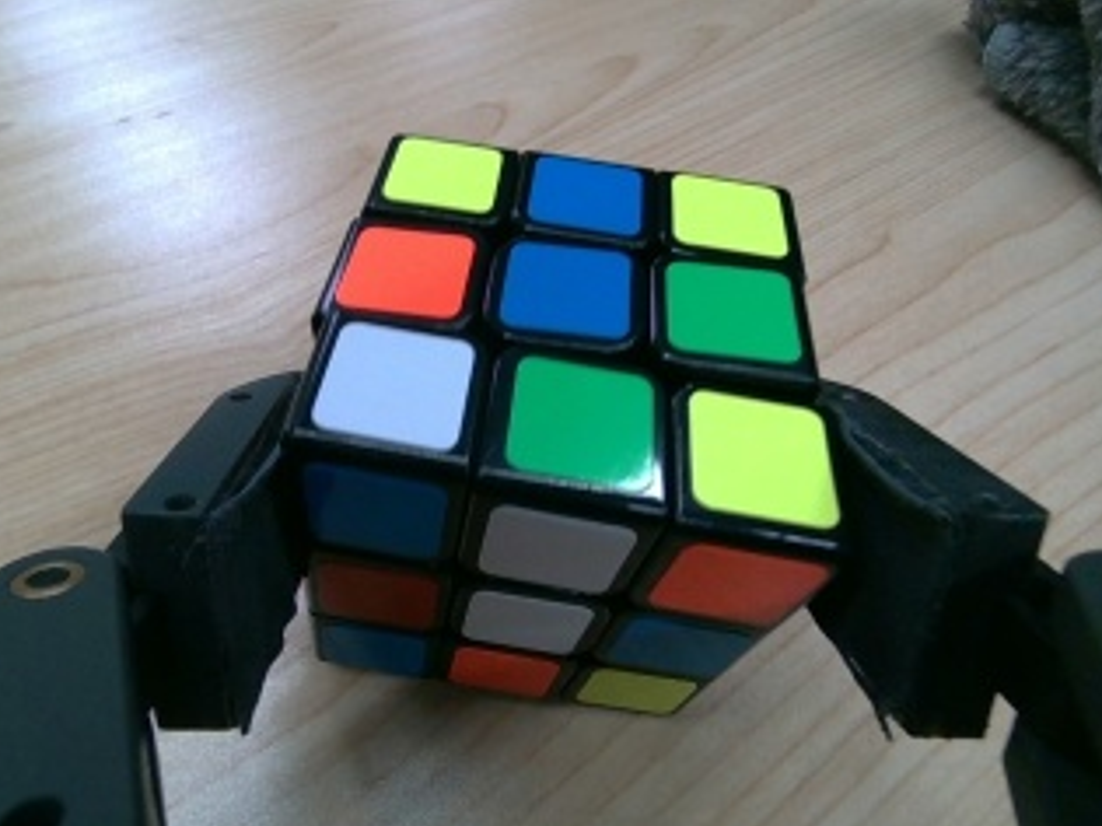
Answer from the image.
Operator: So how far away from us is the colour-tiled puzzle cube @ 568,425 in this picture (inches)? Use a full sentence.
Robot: The estimated depth of the colour-tiled puzzle cube @ 568,425 from the camera is 3 inches.
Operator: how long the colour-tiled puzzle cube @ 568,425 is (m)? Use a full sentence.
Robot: The length of the colour-tiled puzzle cube @ 568,425 is about 0.08 metres.
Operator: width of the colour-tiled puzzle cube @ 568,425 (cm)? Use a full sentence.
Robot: The width across the colour-tiled puzzle cube @ 568,425 works out to 5 centimetres.
